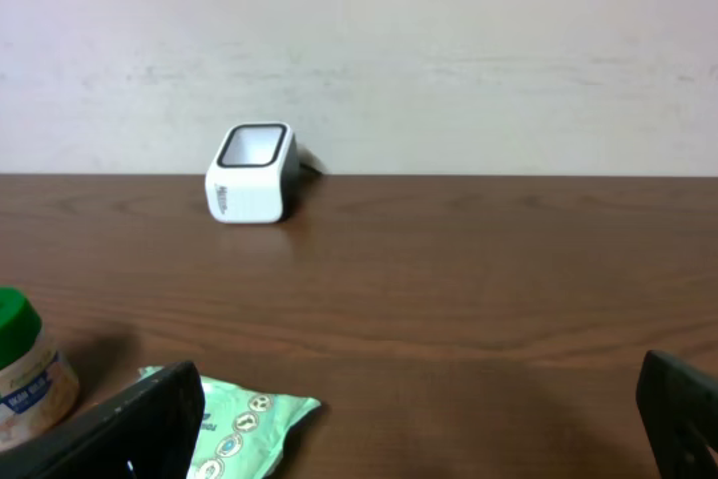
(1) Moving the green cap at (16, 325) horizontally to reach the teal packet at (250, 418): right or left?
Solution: Right
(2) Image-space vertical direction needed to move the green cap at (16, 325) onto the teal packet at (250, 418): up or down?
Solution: Down
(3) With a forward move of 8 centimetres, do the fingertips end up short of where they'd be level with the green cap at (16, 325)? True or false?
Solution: True
